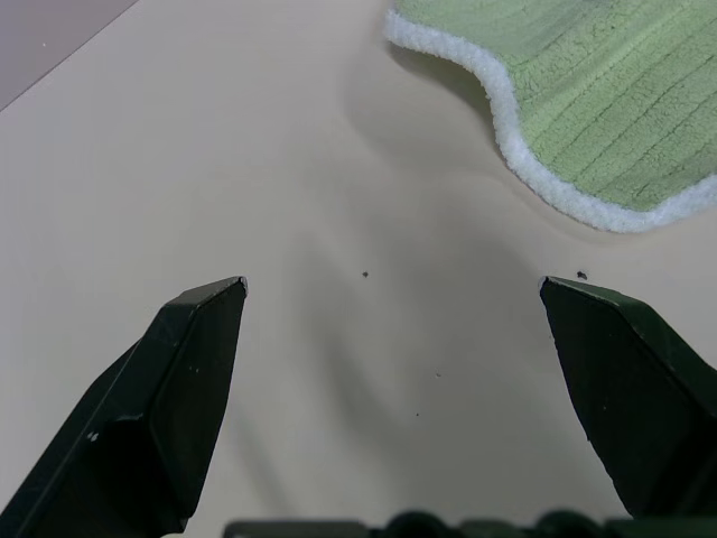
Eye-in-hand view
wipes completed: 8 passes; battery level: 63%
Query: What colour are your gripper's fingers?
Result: My gripper's fingers are black.
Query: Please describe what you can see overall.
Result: I see a pale, smooth surface with a few small dark specks on it. A green cloth with a fluffy white edge lies in the upper right, and my two dark gripper fingers reach in from the lower left and right.
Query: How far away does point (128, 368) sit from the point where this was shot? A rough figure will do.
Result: ~64 millimetres
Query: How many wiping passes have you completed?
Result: I have completed 8 passes.
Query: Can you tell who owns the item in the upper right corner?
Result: No, I can't tell who owns it from this photo.
